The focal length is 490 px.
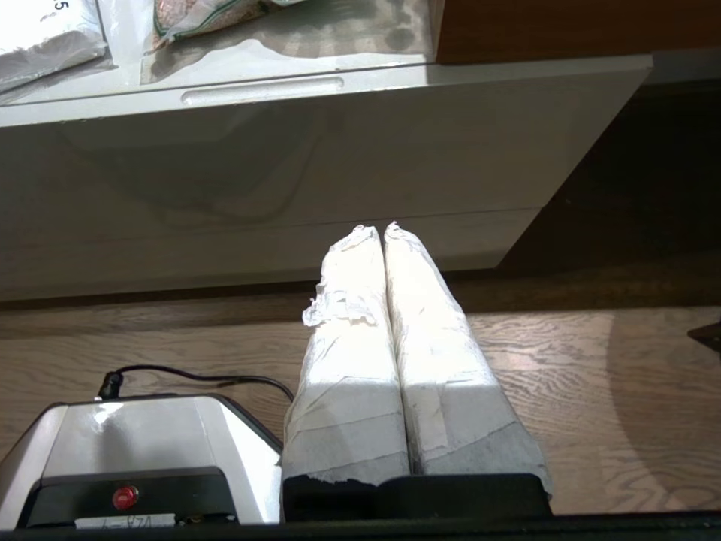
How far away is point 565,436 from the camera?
84.3 centimetres

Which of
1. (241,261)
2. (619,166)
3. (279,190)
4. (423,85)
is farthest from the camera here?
(619,166)

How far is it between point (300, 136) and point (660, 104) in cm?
92.2

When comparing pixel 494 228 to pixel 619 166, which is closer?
pixel 494 228

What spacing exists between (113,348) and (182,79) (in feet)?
2.343

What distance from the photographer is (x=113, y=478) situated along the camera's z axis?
60.4cm

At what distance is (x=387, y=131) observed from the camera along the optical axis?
1.296 ft

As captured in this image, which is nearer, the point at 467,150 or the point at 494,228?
the point at 467,150

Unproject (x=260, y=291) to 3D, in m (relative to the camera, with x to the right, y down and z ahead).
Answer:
(-0.196, 0.041, 0.925)

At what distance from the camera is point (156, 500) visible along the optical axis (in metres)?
0.597

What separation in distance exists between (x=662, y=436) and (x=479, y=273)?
1.357ft

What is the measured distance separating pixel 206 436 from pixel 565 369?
62.0 centimetres

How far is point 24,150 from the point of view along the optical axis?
15.04 inches

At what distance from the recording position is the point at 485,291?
90.9cm

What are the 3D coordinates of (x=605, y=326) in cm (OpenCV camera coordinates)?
(44.0, 10.1, 89.2)

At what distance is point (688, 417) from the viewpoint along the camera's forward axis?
2.805 feet

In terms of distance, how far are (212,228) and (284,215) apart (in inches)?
3.68

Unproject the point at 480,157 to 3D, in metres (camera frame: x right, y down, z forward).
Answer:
(0.107, -0.103, 0.446)

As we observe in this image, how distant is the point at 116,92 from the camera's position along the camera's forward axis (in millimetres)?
353

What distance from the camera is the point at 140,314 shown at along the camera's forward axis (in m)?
0.925

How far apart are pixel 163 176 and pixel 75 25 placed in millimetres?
139

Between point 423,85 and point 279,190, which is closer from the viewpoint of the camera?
point 423,85

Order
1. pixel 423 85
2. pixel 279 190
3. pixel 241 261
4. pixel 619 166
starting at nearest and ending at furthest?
pixel 423 85, pixel 279 190, pixel 241 261, pixel 619 166
